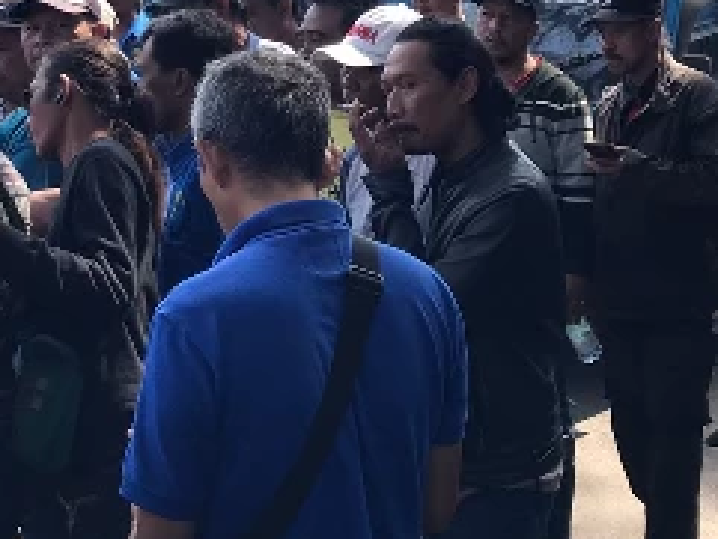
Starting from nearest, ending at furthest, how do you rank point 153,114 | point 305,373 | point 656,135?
point 305,373 < point 153,114 < point 656,135

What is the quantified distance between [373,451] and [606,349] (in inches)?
92.1

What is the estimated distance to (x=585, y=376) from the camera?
6940mm

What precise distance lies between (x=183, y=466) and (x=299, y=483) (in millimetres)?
171

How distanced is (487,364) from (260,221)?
95cm

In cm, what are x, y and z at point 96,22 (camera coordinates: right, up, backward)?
(-81, 76, -464)

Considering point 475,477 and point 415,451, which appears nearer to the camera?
point 415,451

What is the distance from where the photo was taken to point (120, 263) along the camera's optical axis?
3.12 m

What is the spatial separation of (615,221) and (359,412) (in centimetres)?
225

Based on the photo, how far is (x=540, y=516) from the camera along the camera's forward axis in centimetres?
316

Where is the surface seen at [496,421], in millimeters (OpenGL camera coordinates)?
(274, -303, -3091)

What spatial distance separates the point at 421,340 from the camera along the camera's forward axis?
2398 millimetres

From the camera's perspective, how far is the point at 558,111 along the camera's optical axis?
467cm

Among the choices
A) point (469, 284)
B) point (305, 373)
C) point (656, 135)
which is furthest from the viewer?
point (656, 135)

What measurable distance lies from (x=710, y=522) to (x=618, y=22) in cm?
190

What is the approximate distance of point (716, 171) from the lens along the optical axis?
4.25 meters

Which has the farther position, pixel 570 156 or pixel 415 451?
pixel 570 156

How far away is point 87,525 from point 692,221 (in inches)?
75.3

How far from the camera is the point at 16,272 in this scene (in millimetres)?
2878

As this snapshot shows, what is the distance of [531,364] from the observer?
315cm

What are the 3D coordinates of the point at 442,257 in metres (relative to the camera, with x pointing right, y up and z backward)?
(0.17, 0.02, -3.08)

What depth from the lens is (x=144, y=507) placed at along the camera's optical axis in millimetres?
2236

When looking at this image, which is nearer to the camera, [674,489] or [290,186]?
[290,186]
